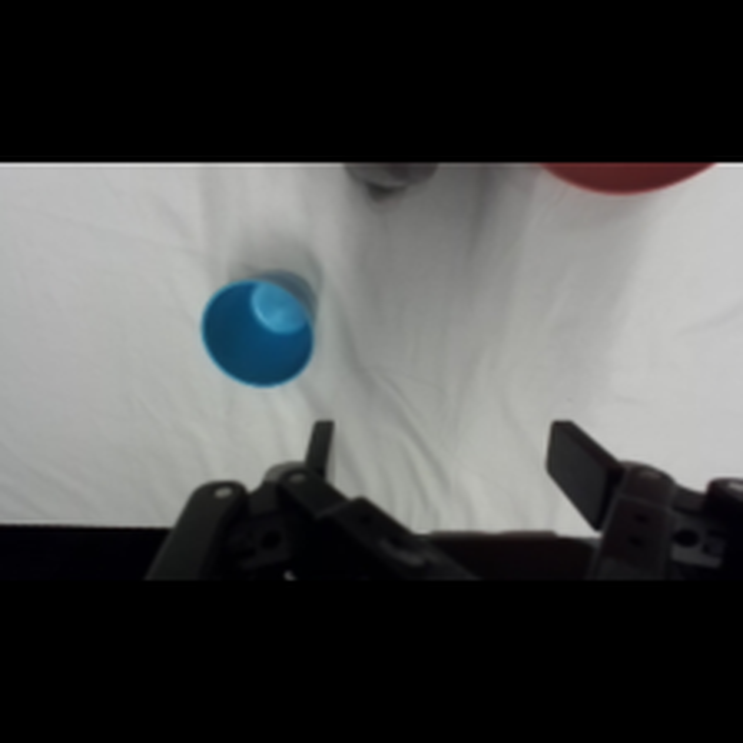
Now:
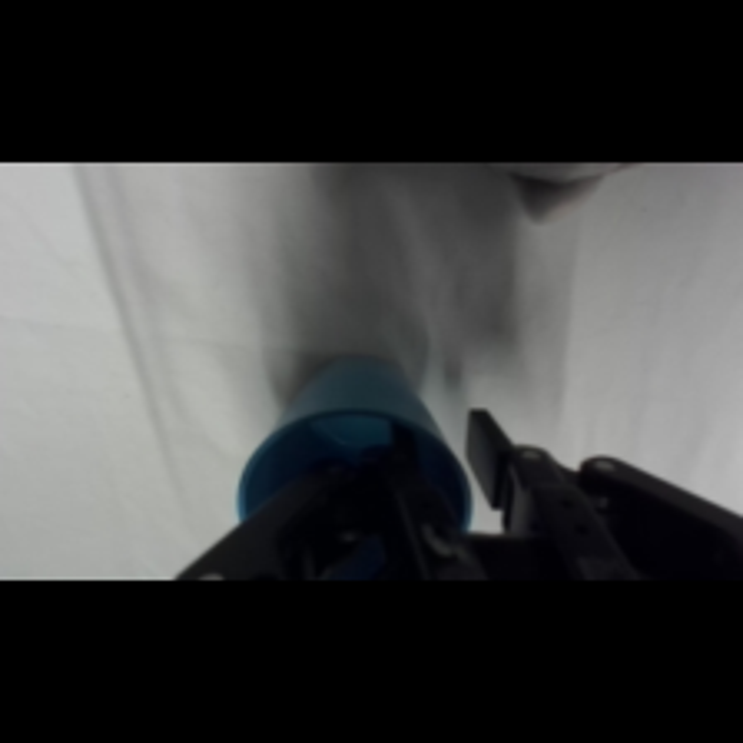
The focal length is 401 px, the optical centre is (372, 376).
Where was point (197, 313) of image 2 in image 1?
[193, 233]
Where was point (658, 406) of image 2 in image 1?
[455, 326]
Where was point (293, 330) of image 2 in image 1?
[249, 251]
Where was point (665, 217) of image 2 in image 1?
[455, 215]
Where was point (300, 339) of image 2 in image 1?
[252, 258]
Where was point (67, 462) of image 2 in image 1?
[100, 319]
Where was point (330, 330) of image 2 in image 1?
[270, 254]
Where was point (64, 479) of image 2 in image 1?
[97, 330]
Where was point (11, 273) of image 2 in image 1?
[85, 194]
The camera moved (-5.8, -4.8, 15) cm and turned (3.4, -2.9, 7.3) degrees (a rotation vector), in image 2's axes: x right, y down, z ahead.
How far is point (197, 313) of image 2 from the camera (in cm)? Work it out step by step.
Same point in image 1: (193, 233)
Lens distortion: small
Corrected for the turn = (193, 233) rotated by (-3.4, 2.9, -7.3) degrees = (205, 284)
Disparity in y = 284 − 313 = -29 px
Pixels from centre = 284 − 376 = -92 px
Depth = (focal length × move down − pixels from centre × move ahead) / disparity = (401 × (-4.8) − (-92) × 15) / (-29) = (-1924.8 − (-1380)) / (-29) = -544.8 / (-29) = 18.8 cm
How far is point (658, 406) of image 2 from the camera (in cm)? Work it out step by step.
Same point in image 1: (455, 326)
Lens distortion: small
Corrected for the turn = (455, 326) rotated by (-3.4, 2.9, -7.3) degrees = (470, 338)
Disparity in x = 470 − 658 = -188 px
Pixels from centre = 470 − 372 = 98 px
Depth = (focal length × move right − pixels from centre × move ahead) / disparity = (401 × (-5.8) − 98 × 15) / (-188) = (-2325.8 − 1470) / (-188) = -3795.8 / (-188) = 20.2 cm
